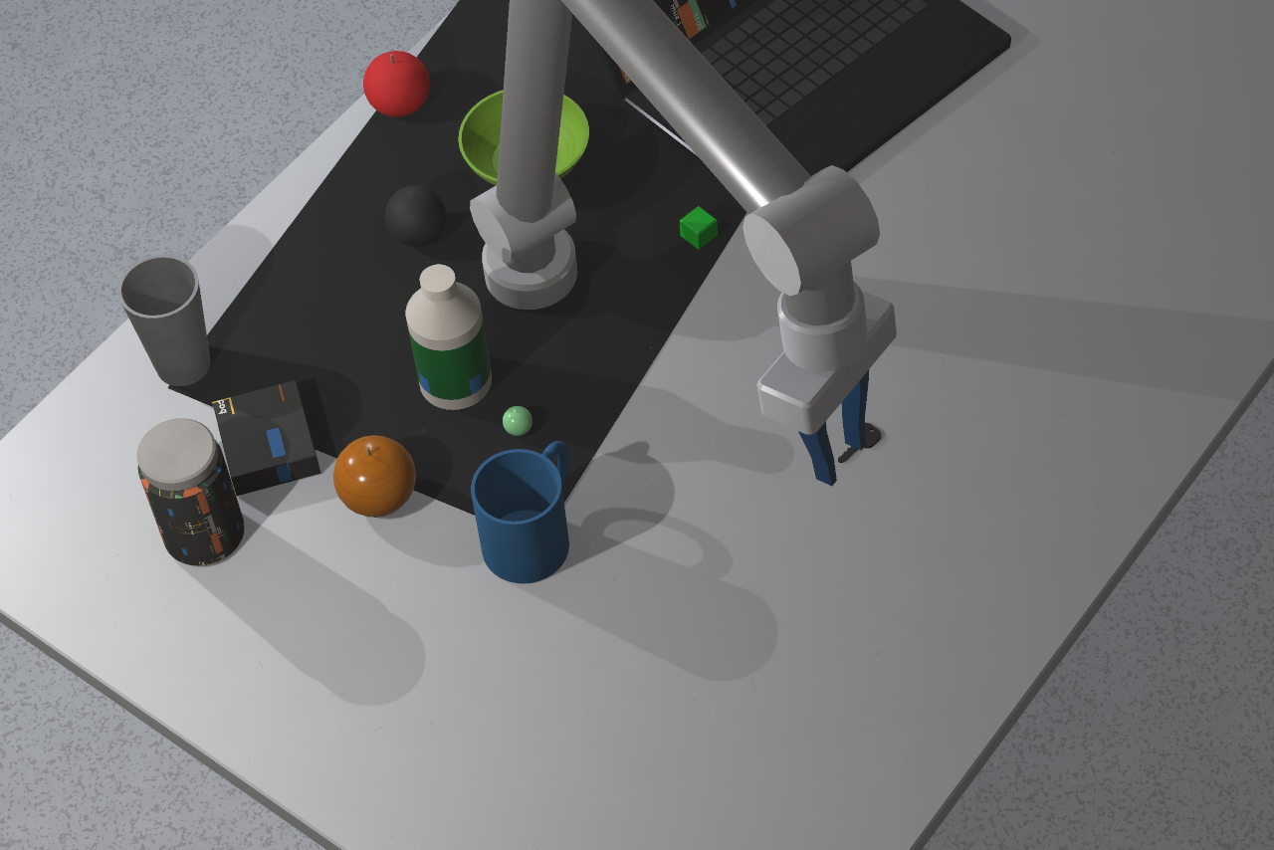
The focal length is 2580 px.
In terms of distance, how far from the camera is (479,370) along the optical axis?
7.363 feet

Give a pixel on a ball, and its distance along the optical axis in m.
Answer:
(517, 420), 2.231 m

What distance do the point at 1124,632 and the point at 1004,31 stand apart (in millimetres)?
717

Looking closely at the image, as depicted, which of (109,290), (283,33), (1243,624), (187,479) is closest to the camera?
(187,479)

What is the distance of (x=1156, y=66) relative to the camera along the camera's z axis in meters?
2.467

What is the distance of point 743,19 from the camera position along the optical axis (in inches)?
98.87

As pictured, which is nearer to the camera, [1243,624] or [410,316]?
[410,316]

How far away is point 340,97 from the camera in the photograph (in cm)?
334.2

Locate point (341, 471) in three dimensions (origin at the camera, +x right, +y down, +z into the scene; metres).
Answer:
(-0.249, 0.039, 2.171)

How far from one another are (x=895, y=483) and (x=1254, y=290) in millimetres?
386

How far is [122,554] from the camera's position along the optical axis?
7.219 ft

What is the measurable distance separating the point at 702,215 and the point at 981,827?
763mm

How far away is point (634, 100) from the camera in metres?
2.457

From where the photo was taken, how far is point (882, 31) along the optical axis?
2.493m

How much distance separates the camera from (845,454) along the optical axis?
7.286 feet

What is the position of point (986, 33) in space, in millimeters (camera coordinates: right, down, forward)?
(337, -378, 2485)

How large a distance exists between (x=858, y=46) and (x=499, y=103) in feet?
1.153

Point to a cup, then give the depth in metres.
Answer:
(167, 317), 2.204 metres

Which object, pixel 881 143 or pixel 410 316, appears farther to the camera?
pixel 881 143
